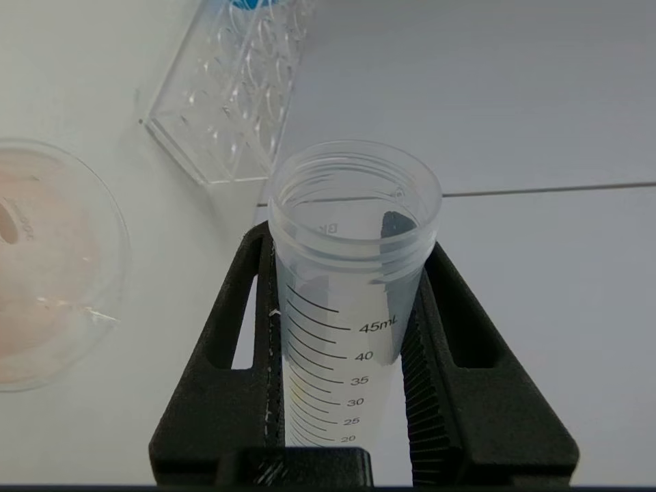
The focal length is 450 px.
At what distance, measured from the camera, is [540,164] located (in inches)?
16.22

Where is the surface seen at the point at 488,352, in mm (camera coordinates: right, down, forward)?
(43, 29, 121)

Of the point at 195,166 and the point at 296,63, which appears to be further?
the point at 296,63

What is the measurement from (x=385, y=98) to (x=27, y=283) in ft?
1.350

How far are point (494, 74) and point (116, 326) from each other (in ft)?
1.441

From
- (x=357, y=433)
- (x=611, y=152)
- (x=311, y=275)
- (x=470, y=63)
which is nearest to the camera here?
(x=311, y=275)

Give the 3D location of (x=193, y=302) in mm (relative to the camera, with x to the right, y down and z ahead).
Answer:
(-118, 49, 382)

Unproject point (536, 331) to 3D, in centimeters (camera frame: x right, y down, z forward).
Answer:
(15.6, 6.5, 34.4)

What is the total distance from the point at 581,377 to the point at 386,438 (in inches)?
5.64

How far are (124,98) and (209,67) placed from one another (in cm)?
10.9

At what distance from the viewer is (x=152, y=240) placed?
1.098 ft

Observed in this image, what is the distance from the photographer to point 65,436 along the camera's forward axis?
10.13 inches

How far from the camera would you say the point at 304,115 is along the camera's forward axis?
54.6cm

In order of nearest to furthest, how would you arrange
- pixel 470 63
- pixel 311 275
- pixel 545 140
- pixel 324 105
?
1. pixel 311 275
2. pixel 545 140
3. pixel 470 63
4. pixel 324 105

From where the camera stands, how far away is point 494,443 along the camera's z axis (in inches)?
3.72

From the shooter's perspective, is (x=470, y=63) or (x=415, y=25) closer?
(x=470, y=63)

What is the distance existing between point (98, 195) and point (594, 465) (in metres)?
0.368

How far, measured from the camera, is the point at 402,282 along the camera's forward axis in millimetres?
134

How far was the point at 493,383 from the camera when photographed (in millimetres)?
108

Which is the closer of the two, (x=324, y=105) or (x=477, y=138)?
(x=477, y=138)

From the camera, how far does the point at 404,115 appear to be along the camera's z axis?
49.4 cm

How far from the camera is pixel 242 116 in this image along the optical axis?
408 mm

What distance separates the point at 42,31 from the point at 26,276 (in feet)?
0.468
